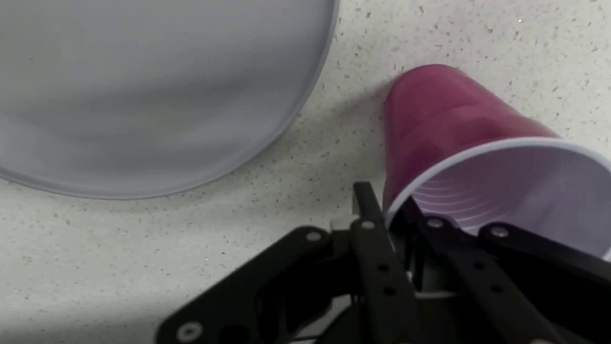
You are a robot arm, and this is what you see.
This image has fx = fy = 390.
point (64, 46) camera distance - 0.211 m
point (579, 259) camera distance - 0.103 m
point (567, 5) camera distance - 0.216 m
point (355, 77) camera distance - 0.234 m
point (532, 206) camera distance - 0.175 m
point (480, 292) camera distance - 0.085 m
